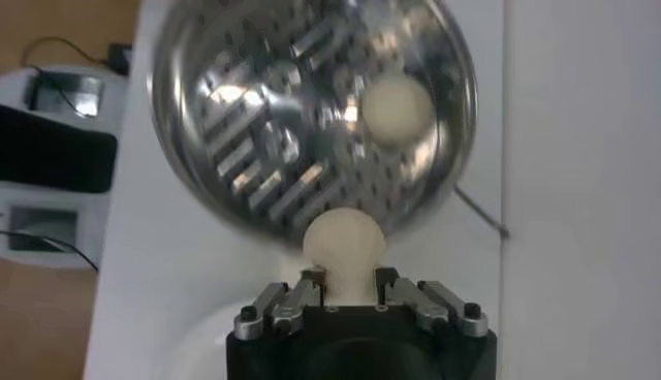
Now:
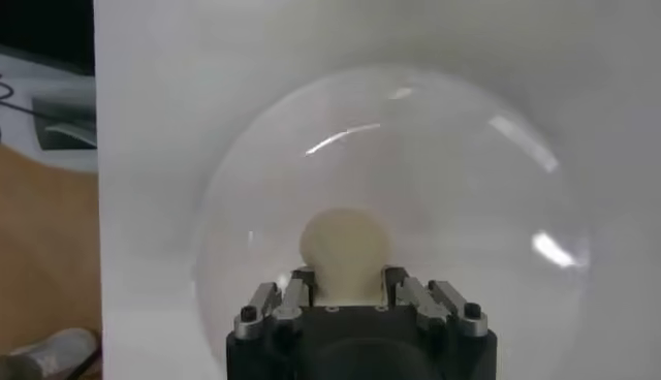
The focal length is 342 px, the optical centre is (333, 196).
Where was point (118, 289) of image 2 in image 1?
out of view
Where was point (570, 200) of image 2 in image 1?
hidden
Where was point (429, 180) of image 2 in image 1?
hidden
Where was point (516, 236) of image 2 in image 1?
out of view
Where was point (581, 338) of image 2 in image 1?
out of view
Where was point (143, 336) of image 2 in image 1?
out of view
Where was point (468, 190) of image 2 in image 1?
hidden
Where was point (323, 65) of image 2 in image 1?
[236, 274]
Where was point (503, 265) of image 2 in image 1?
out of view
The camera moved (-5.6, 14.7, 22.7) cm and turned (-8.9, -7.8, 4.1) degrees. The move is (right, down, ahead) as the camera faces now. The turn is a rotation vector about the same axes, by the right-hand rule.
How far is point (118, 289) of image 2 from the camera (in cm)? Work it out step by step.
Match in image 1: out of view, so can't triangulate
Estimated depth ≈ 28.6 cm
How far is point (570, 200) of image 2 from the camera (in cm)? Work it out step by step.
Match in image 1: hidden, so can't triangulate
Estimated depth ≈ 27.3 cm
